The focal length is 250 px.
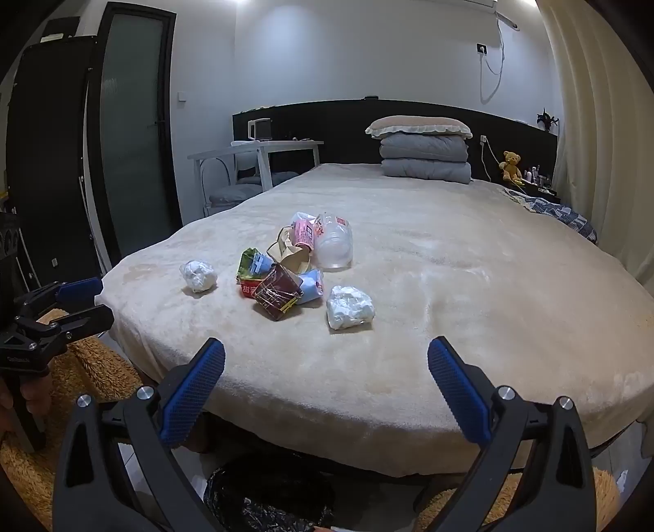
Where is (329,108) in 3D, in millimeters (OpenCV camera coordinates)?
(45, -1391, 1814)

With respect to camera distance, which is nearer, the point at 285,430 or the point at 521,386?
the point at 521,386

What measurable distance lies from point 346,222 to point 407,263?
12.9cm

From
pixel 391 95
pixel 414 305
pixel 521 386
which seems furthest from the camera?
pixel 391 95

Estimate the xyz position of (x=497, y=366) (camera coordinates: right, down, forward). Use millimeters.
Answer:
(198, 108, 221)

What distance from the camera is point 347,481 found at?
452 millimetres

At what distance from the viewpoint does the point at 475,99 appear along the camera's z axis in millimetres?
1428

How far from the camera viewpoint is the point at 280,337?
11.53 inches

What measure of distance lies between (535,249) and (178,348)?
0.769 m

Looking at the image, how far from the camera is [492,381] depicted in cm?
20.9

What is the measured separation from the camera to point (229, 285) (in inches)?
14.81

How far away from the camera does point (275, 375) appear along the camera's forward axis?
0.831 ft

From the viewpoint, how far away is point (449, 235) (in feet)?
1.670

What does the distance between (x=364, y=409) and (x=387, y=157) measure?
1.604 meters

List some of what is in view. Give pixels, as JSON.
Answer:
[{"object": "tan shaggy rug", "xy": [82, 368]}]

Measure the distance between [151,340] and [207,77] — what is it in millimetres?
2319

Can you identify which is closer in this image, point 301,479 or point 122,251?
point 301,479

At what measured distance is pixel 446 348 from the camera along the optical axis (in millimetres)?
91
